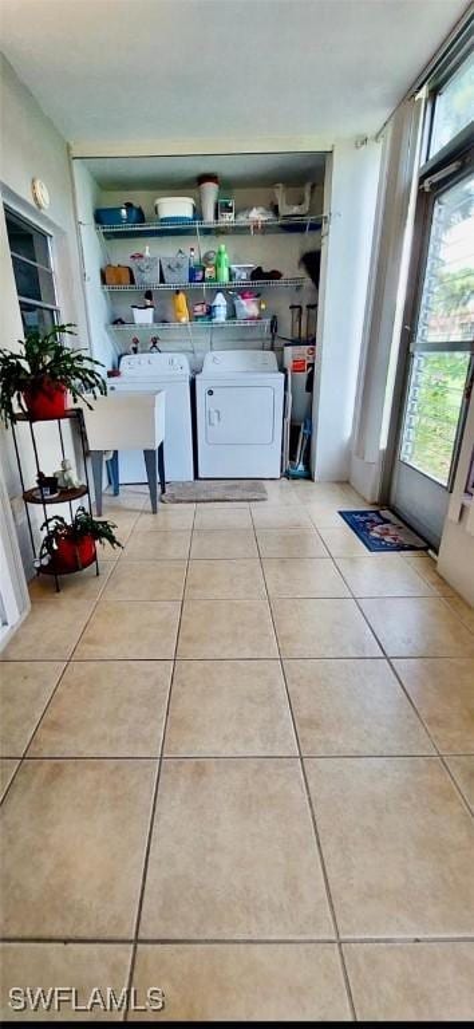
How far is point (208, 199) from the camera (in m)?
3.23
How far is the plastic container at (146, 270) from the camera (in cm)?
344.7
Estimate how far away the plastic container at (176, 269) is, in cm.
344.1
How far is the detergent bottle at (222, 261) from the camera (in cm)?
342.6
